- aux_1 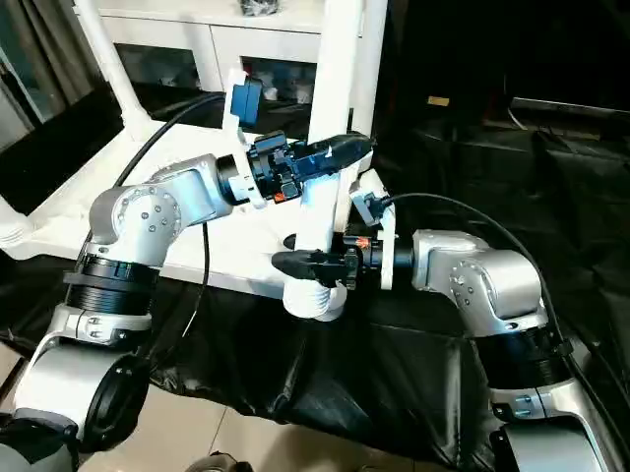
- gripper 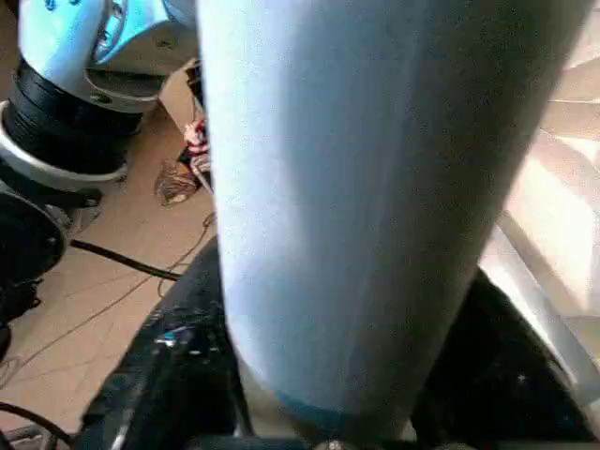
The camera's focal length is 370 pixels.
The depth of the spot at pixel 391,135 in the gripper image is 41 millimetres.
